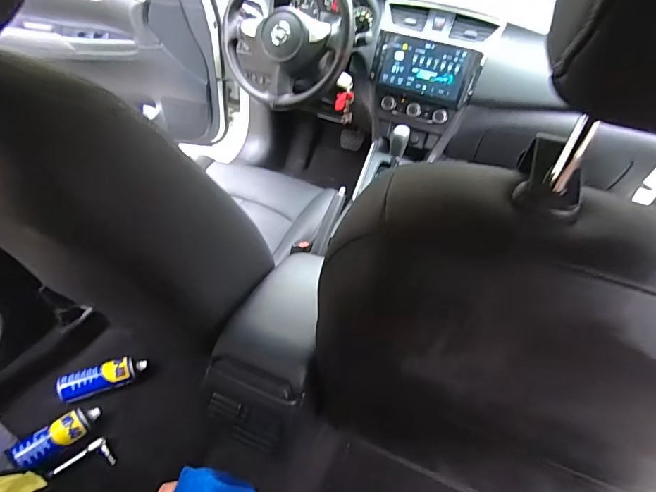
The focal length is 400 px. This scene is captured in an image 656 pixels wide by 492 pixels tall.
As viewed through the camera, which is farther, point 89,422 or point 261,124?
point 261,124

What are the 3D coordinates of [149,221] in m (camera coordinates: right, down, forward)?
(-0.248, -0.033, 0.577)

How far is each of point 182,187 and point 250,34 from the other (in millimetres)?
708

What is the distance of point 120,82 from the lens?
1.595m

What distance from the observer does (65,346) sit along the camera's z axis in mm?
1082

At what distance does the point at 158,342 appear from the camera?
1014 millimetres

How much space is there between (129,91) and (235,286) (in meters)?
1.270

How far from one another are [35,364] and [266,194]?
732 mm

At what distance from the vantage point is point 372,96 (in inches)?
46.79

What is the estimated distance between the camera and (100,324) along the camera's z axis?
3.734 ft

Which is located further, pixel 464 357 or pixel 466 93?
pixel 466 93

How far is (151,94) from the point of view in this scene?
5.353 ft

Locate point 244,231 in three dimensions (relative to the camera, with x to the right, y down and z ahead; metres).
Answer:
(-0.139, -0.023, 0.685)

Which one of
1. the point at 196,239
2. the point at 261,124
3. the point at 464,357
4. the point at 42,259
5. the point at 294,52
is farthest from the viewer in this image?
the point at 261,124

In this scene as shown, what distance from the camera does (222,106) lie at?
169.1 centimetres

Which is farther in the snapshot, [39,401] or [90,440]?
[39,401]

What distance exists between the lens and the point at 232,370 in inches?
25.04

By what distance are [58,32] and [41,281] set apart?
3.477 feet

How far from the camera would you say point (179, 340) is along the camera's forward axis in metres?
0.930

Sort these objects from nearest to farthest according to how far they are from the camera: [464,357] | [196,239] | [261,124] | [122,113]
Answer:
[464,357]
[122,113]
[196,239]
[261,124]

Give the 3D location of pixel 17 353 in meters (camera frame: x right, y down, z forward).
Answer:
(-0.743, 0.261, 0.993)

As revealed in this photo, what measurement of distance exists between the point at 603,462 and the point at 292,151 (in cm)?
167.1

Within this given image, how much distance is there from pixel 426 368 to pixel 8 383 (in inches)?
42.86
